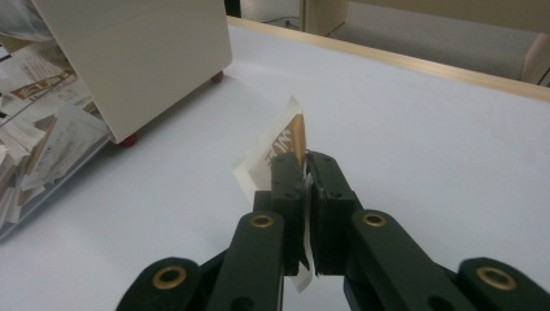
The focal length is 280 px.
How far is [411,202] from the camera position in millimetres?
201

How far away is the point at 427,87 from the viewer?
0.981ft

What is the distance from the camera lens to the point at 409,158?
0.756 ft

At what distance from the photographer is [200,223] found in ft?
0.643

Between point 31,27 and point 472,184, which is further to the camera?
point 472,184

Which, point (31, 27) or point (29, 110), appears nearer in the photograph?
point (31, 27)

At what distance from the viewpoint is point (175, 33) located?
0.237 meters

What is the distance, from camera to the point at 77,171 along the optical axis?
0.215m

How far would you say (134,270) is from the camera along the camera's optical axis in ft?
0.575

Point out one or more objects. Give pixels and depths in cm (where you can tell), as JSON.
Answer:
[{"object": "box", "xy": [135, 58], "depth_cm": 21.5}, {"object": "sachet", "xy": [276, 152]}]

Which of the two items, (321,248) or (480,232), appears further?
(480,232)

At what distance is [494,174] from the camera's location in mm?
216

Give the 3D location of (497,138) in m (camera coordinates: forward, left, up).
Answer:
(0.243, -0.194, 0.015)

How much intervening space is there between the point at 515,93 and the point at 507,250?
0.667 feet

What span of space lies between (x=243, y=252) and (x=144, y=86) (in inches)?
8.41

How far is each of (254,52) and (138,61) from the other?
18.1 cm

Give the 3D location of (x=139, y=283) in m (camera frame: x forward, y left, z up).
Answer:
(0.054, 0.026, -0.025)

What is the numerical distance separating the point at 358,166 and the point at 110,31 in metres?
0.206
